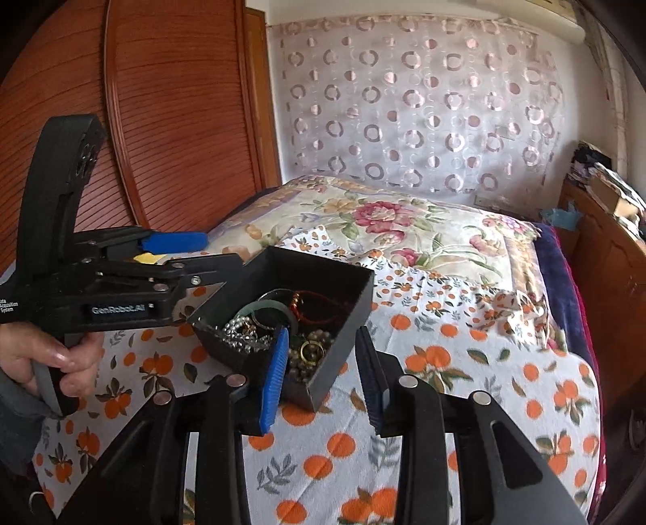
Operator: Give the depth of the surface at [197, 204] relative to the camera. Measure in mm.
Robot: 958mm from the camera.
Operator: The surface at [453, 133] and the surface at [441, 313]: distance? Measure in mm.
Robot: Just about 1555mm.
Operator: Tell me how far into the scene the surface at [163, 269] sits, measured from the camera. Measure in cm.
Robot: Looks like 11.3cm.
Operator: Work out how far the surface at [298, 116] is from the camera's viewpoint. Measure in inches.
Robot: About 73.3in from the camera.
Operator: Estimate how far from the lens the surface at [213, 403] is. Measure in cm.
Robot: 6.4cm, roughly.
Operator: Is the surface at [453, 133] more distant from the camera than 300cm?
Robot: No
